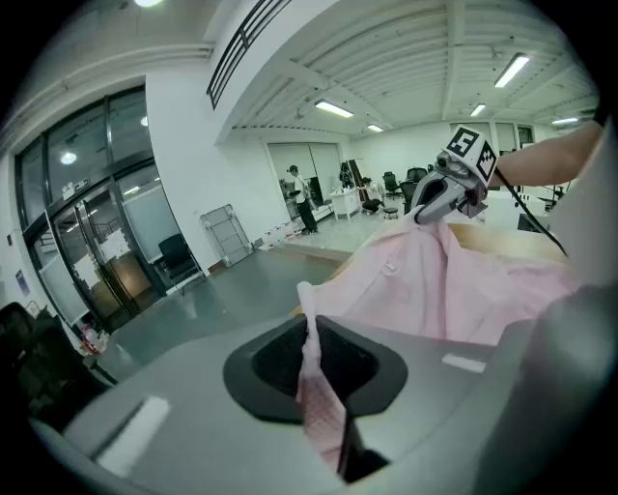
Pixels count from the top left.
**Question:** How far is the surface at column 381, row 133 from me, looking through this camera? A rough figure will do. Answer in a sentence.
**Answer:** The distance from the camera to the surface at column 381, row 133 is 177 in.

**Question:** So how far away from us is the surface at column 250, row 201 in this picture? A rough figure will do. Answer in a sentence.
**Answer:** The depth of the surface at column 250, row 201 is 118 in.

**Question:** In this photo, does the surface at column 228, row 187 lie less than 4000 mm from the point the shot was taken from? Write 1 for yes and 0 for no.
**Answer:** 1

